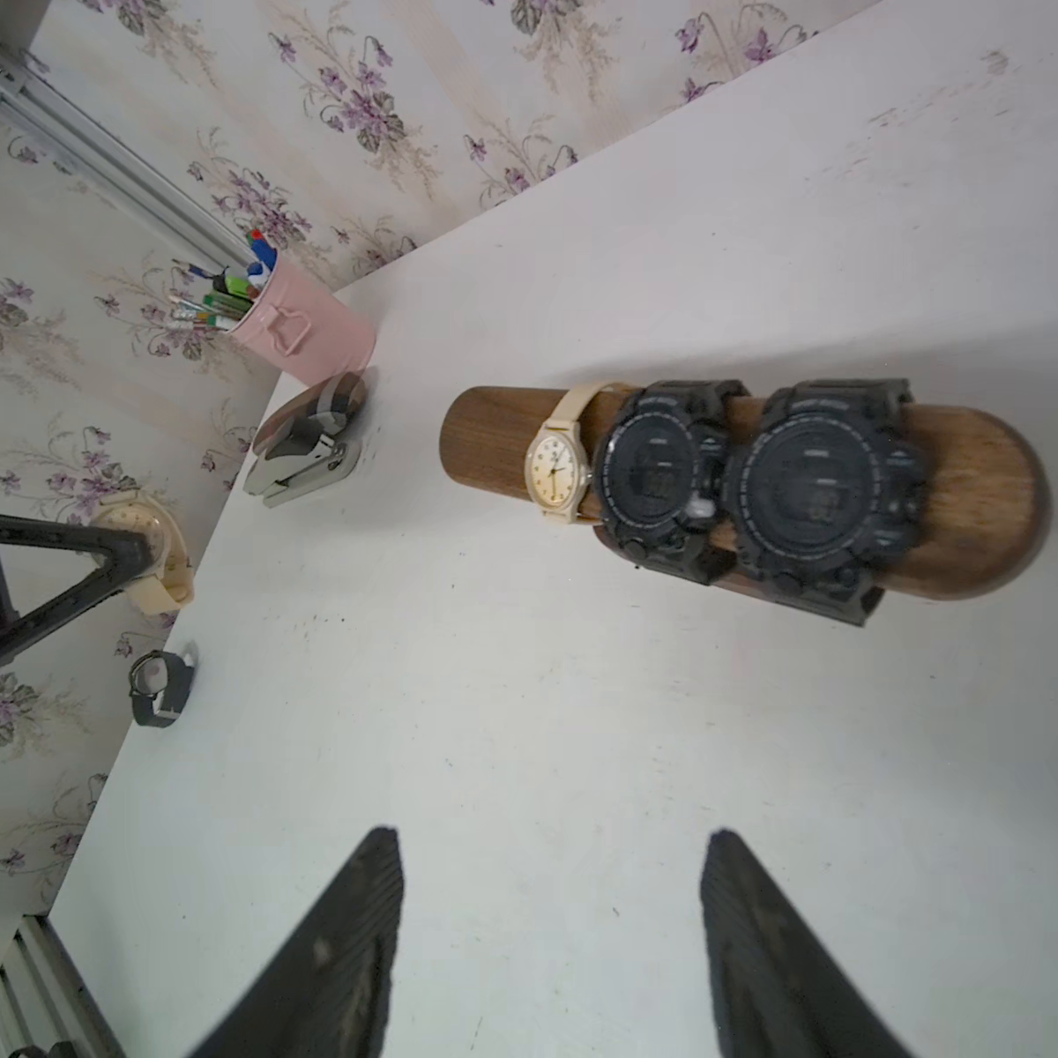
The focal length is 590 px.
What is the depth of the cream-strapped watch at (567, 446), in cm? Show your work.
True size ≈ 5.4 cm
Edges: (541, 509), (594, 383)
Size in pixels = √((594 - 541)² + (509 - 383)²) = 137 px
Distance from the camera = focal length · true size / size in pixels = 590 · 5.4 / 137 = 23.3 cm
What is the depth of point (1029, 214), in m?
0.26
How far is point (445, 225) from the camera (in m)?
0.66
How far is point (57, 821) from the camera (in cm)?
63.7
